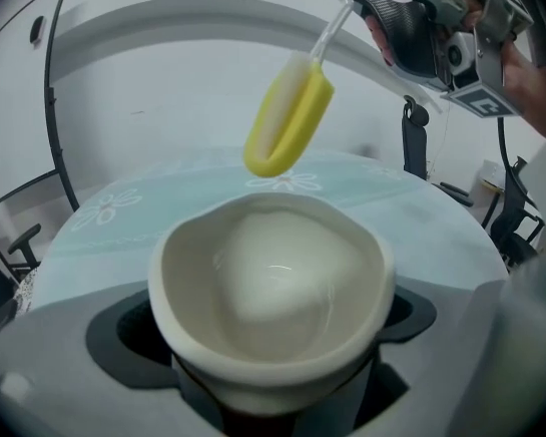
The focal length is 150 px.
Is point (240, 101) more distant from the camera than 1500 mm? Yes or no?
no
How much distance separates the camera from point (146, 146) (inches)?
24.1
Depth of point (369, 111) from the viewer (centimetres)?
99.1
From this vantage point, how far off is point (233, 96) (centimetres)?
64.9
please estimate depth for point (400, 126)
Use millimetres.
1216
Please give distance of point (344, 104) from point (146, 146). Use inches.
52.5
